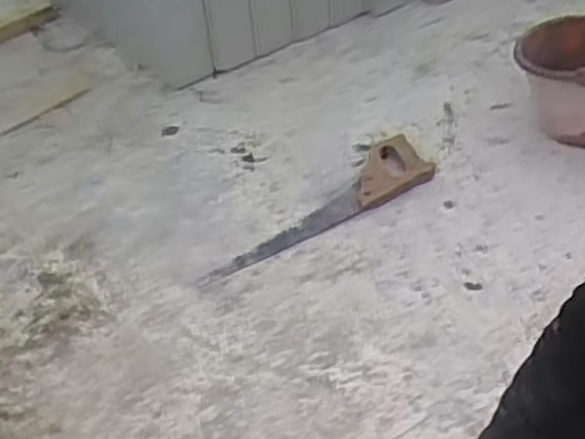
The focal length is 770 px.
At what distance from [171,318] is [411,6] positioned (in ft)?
3.482

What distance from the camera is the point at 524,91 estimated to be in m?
1.514

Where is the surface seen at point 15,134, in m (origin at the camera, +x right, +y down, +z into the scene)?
(-0.549, -0.168, 1.543)

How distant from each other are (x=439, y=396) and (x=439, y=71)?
0.852m

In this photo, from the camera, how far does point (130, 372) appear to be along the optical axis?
42.28 inches

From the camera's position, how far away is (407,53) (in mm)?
1707

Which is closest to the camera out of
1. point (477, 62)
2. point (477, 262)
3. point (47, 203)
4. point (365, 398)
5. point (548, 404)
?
point (548, 404)

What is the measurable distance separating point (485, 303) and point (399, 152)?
0.390 m

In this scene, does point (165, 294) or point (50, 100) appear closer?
point (165, 294)

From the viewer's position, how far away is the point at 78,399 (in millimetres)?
1049

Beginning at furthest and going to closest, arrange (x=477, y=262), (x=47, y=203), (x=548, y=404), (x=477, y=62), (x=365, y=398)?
1. (x=477, y=62)
2. (x=47, y=203)
3. (x=477, y=262)
4. (x=365, y=398)
5. (x=548, y=404)

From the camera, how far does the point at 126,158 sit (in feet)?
4.854

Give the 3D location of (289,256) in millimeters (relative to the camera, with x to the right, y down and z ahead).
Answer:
(-5, 60, 1245)

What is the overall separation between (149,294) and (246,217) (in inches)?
9.21

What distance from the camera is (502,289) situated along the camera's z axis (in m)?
1.134

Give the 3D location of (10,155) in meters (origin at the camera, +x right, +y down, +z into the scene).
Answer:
(-0.536, -0.122, 1.486)

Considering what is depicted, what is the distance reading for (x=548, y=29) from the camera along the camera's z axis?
4.632 ft

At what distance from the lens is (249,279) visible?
1214 millimetres

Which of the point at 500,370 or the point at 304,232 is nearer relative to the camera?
the point at 500,370

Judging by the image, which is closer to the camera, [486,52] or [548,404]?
[548,404]

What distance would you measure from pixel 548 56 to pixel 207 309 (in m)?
0.807

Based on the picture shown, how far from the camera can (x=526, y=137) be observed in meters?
1.404

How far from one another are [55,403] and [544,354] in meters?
0.723
